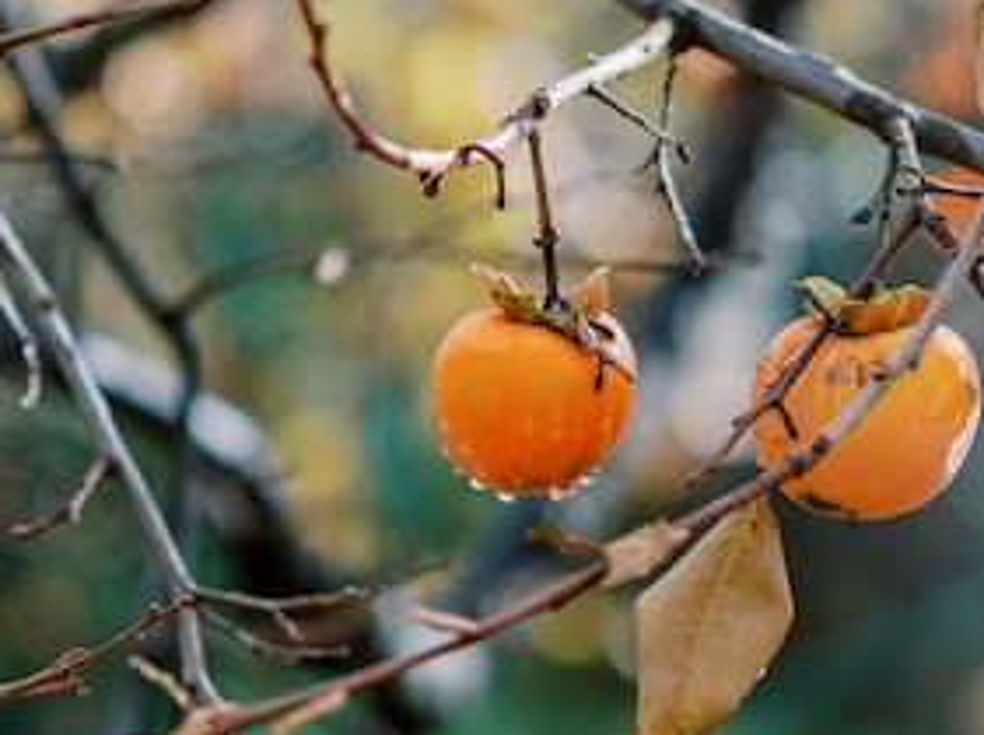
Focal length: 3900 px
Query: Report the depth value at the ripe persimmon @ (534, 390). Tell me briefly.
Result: It's 113.9 centimetres away.
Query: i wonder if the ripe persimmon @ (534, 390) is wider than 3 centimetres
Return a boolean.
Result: true
